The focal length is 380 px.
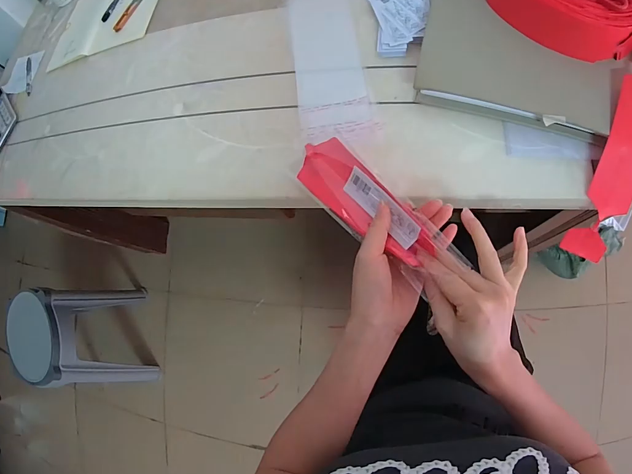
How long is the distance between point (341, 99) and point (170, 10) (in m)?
0.370

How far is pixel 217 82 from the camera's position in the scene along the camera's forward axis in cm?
46.3

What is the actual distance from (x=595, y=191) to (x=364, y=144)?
271 mm

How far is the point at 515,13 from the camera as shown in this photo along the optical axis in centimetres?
34.1

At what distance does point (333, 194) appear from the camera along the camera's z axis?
382 millimetres

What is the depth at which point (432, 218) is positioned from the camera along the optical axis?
1.124 feet

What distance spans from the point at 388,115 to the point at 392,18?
0.140 m

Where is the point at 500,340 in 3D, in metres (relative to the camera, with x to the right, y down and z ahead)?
(0.158, 0.093, 0.292)

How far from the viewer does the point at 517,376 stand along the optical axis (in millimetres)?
296

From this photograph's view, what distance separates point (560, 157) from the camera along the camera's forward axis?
357 mm

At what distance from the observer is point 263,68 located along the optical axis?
45.1 centimetres

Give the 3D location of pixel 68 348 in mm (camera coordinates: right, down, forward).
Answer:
(-694, 322, 854)

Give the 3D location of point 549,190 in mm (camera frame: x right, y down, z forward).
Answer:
(254, -47, 354)

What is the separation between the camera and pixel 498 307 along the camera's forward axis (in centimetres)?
28.1

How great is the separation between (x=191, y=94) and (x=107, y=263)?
3.902 feet

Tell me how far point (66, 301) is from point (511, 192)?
109.0 cm

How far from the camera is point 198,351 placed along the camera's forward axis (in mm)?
1213
